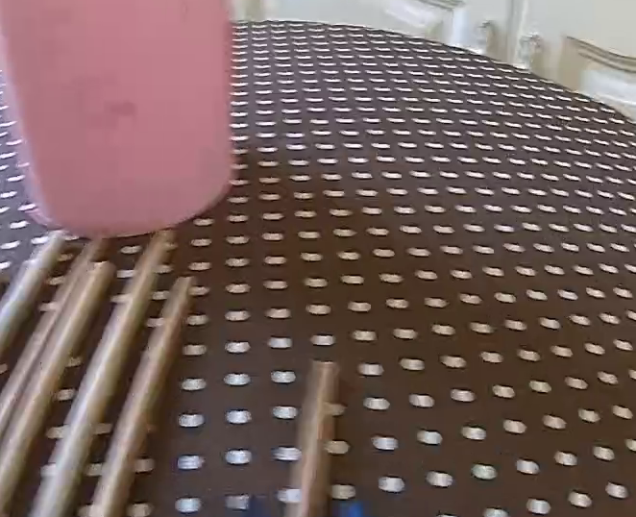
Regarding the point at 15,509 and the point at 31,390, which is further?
the point at 31,390

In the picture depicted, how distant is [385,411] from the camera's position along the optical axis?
0.491 feet

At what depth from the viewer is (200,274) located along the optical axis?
187mm

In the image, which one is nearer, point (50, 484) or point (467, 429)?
point (50, 484)

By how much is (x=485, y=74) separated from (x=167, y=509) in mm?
297

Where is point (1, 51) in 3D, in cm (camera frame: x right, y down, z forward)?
(-9.9, -7.1, 16.3)

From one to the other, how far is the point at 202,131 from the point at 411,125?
11.3 centimetres

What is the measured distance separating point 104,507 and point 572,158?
0.246 metres

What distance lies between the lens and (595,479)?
0.135 metres

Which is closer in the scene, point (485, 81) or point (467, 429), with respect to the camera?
point (467, 429)

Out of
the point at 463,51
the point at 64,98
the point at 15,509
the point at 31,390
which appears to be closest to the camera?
the point at 15,509

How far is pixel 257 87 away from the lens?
0.970 ft

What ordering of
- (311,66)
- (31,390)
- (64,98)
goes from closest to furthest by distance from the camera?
(31,390) → (64,98) → (311,66)

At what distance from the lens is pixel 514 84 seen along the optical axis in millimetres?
324

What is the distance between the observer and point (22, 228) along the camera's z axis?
0.677 feet

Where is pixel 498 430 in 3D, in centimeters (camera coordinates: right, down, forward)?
(4.8, 4.4, 14.6)

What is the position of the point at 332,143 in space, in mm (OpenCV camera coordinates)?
(6, -50, 252)

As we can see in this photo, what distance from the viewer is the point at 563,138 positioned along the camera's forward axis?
0.275 m

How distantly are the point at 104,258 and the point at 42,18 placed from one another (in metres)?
0.083

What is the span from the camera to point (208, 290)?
7.15 inches

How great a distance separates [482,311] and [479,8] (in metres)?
0.476

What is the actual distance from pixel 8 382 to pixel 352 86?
221 millimetres

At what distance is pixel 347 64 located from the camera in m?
0.324
